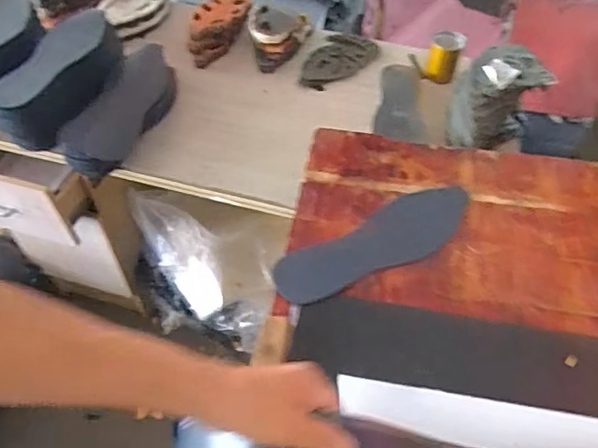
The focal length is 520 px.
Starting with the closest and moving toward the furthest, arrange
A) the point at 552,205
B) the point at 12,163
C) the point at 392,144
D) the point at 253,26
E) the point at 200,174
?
the point at 552,205, the point at 392,144, the point at 200,174, the point at 12,163, the point at 253,26

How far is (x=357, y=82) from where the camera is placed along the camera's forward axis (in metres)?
1.157

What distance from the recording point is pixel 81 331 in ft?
1.410

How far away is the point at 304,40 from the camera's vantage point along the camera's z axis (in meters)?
1.241

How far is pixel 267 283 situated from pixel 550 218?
70.3cm

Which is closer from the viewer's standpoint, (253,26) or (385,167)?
(385,167)

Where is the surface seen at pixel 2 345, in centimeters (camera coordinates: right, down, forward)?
(-22.8, 9.4, 41.4)

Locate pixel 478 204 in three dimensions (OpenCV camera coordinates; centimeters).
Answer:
(26.7, -2.9, 76.8)

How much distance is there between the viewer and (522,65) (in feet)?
3.247

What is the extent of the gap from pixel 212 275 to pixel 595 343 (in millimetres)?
882

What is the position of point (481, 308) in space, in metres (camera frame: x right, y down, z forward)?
(0.237, 0.110, 0.668)

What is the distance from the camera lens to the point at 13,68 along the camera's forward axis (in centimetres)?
101.1

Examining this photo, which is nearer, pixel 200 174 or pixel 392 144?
pixel 392 144

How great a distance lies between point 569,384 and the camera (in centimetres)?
61.3

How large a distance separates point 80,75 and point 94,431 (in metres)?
0.933

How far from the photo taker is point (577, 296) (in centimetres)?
67.6

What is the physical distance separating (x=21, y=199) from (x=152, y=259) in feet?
1.180

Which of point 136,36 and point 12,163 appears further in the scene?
point 136,36

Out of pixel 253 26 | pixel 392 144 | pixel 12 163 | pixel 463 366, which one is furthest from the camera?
pixel 253 26

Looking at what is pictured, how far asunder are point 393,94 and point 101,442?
3.820ft

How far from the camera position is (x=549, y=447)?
0.529m

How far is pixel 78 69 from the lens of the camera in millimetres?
1044
